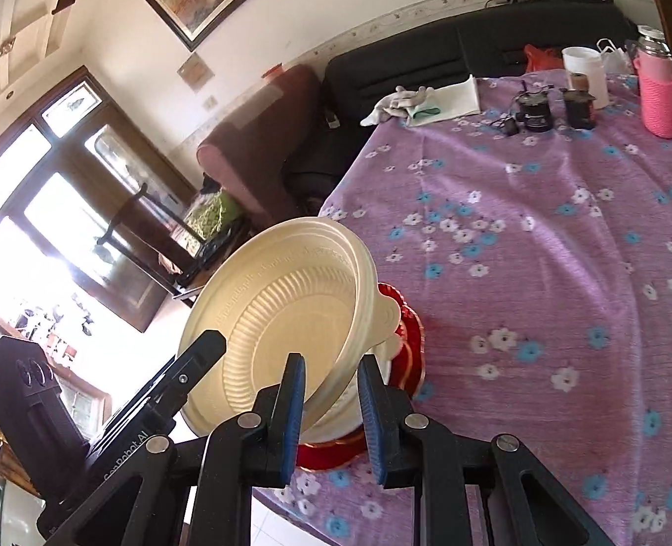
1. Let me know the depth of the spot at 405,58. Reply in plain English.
1.3 m or so.
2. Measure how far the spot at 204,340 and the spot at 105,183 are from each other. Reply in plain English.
Best guess: 3.1 m.
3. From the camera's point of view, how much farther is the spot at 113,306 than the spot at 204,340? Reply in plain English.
I'd say 2.2 m.
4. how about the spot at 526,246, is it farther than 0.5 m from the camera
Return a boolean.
false
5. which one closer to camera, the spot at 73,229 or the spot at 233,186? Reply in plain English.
The spot at 233,186 is nearer the lens.
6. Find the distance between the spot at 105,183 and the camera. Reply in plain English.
Its depth is about 2.2 m.
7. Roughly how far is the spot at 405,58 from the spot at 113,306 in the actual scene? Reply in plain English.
Around 3.2 m.
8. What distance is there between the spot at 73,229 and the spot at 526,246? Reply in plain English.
They're about 3.3 m apart.
